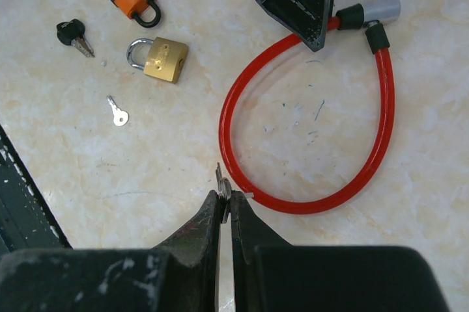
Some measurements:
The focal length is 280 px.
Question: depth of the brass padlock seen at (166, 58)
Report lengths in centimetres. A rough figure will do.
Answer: About 32 centimetres.

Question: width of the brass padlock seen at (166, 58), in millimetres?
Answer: About 47 millimetres.

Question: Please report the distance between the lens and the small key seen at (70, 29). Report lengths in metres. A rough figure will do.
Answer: About 0.35 metres.

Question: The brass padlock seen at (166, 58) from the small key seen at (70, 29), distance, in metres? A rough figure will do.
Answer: About 0.14 metres.

